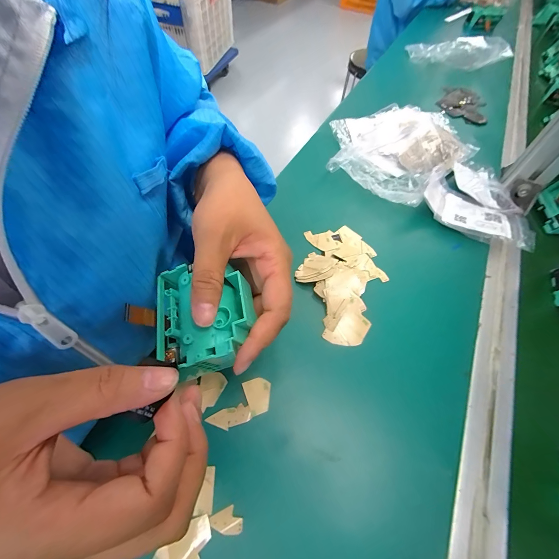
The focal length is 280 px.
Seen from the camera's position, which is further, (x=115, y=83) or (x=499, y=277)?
(x=499, y=277)

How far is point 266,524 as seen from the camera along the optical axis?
32.1 centimetres

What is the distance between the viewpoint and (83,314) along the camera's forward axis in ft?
0.52

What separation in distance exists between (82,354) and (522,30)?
1.34 meters

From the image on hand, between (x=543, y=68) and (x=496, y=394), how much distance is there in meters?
0.89

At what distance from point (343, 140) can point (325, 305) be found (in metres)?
0.31

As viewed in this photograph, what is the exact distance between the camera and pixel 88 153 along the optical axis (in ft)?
0.52

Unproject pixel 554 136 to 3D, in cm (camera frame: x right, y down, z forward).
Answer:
(33.7, -17.6, 33.8)

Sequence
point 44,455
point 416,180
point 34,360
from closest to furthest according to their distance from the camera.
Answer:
1. point 44,455
2. point 34,360
3. point 416,180

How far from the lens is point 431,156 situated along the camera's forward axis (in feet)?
1.35

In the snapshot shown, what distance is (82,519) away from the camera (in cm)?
9.7

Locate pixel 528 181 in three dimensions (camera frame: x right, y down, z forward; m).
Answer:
(0.331, -0.130, 0.367)

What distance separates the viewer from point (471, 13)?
0.84 meters

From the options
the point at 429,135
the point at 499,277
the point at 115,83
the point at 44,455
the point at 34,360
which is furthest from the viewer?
the point at 429,135

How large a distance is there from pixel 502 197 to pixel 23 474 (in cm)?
52.7

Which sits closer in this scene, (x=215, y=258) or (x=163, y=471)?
(x=163, y=471)

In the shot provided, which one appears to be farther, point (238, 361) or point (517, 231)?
point (517, 231)

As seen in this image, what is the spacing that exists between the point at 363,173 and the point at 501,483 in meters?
0.37

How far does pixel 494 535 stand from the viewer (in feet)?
0.66

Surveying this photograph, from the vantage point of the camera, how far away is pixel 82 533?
9.6 centimetres

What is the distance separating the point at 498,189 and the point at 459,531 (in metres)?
0.40

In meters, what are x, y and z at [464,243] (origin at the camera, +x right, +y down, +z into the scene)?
(0.232, -0.045, 0.346)

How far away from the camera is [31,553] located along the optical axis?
9.1 cm
